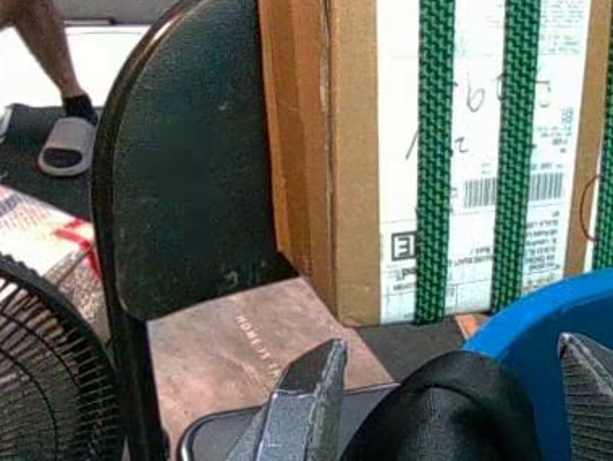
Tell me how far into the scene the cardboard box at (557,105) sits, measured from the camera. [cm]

28.4 cm.

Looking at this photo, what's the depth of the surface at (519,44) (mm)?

270 mm.

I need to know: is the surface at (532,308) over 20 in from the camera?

No.

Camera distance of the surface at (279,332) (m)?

1.113 m.

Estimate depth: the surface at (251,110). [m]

0.364 m.

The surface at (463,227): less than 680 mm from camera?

Yes.

